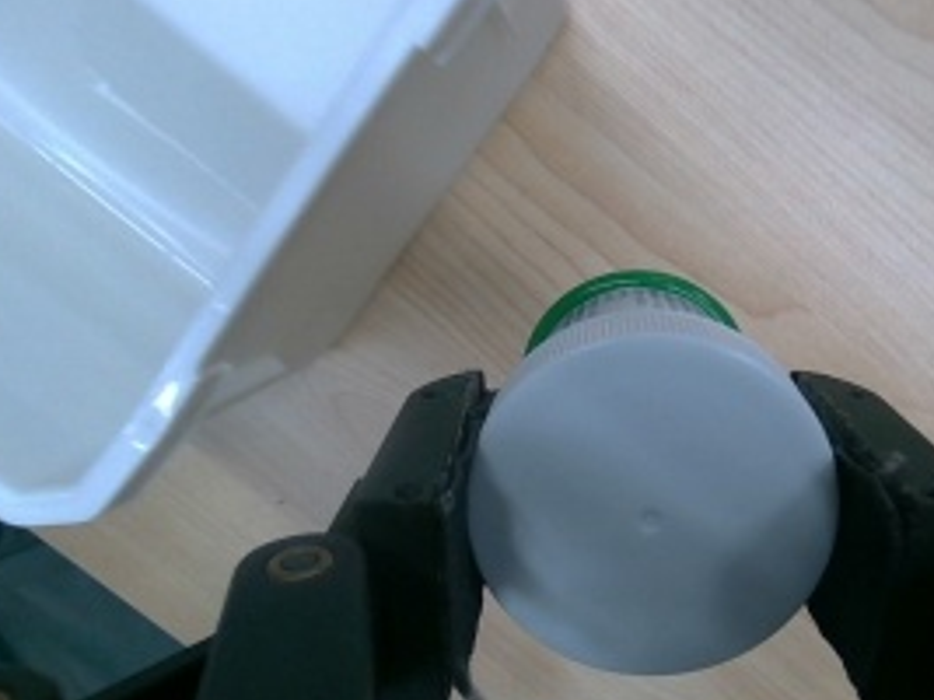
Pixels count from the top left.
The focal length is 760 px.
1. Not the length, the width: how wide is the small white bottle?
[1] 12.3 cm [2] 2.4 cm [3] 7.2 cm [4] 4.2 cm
4
